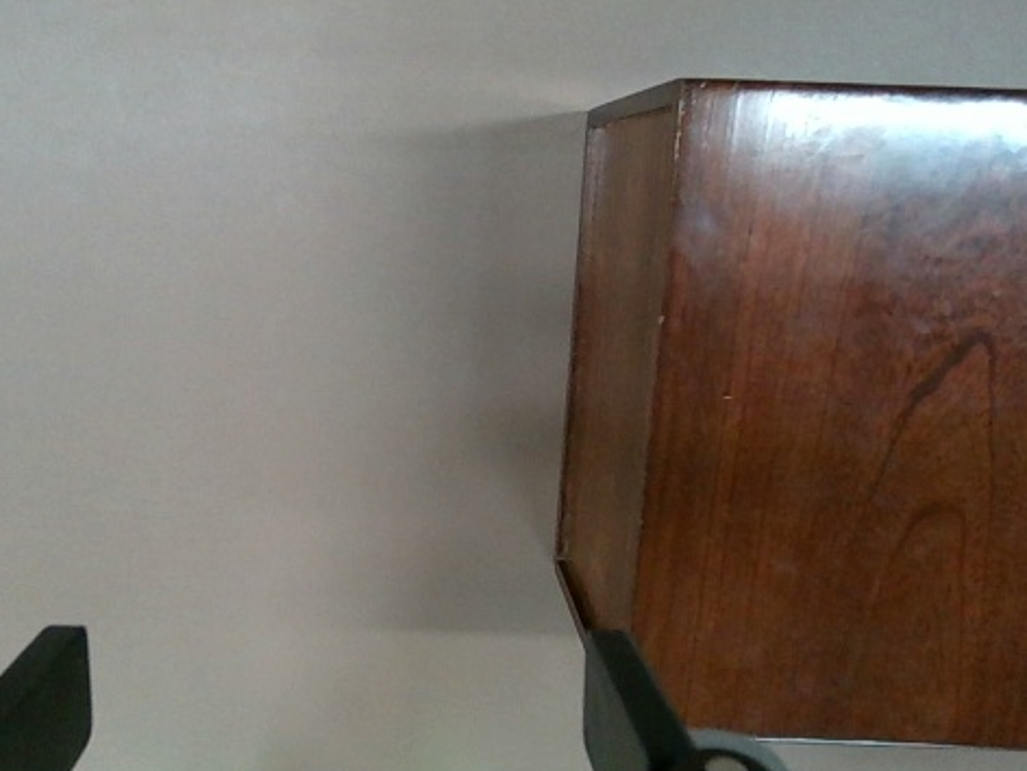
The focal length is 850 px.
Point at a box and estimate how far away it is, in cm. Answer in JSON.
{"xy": [843, 412], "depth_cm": 41.8}
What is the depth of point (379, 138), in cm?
60.2
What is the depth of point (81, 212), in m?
0.619
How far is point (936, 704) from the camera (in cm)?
44.9
